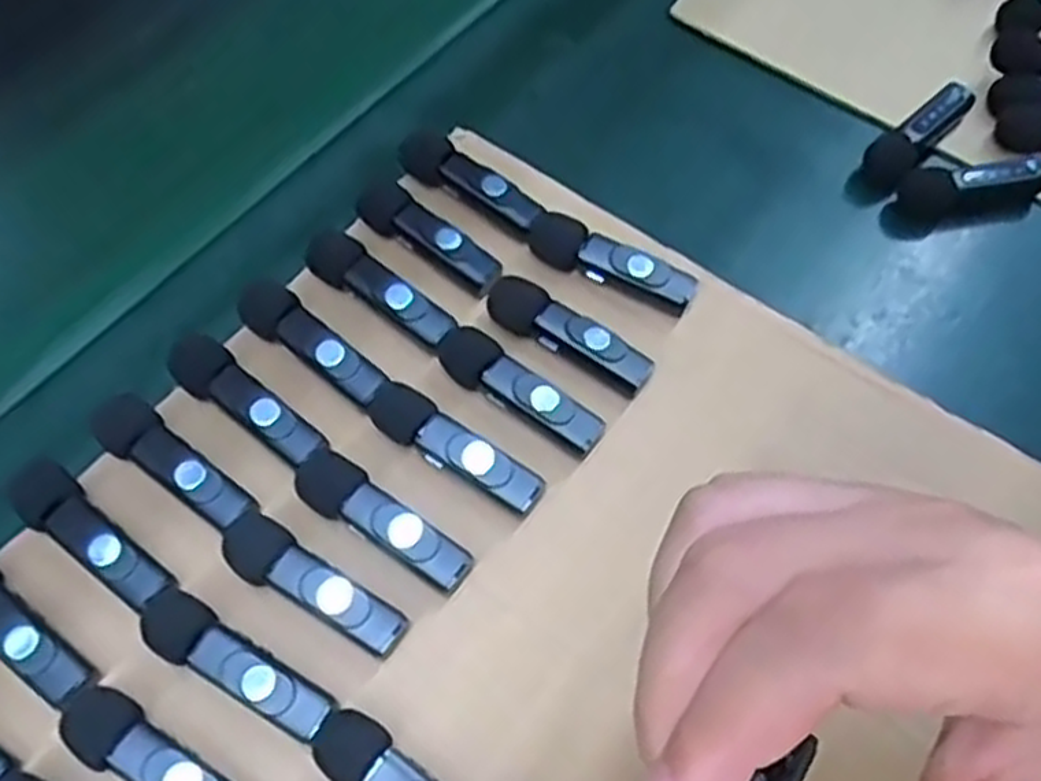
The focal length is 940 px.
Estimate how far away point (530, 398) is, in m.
0.327
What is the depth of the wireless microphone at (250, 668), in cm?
28.4
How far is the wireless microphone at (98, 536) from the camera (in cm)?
30.1
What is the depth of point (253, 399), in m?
0.319
